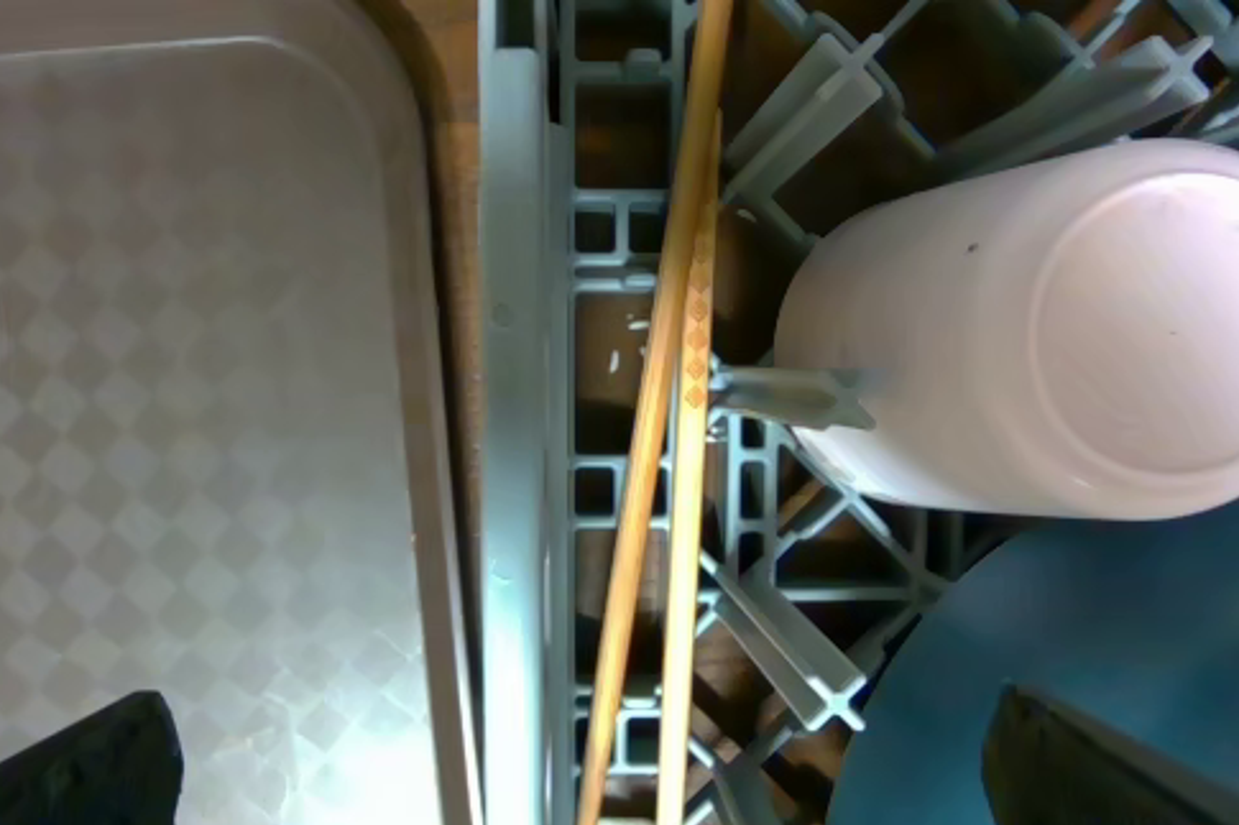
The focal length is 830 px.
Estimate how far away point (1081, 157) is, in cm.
12.4
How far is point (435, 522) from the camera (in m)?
0.228
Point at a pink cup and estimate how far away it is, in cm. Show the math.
Location: (1081, 323)
Edge pixels: (1062, 159), (1062, 517)
Apparent size = 517 - 159 = 358 px
Actual size ≈ 5.4 cm
Distance from the camera = focal length * actual size / apparent size = 830 * 5.4 / 358 = 12.5 cm
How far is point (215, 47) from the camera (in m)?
0.217
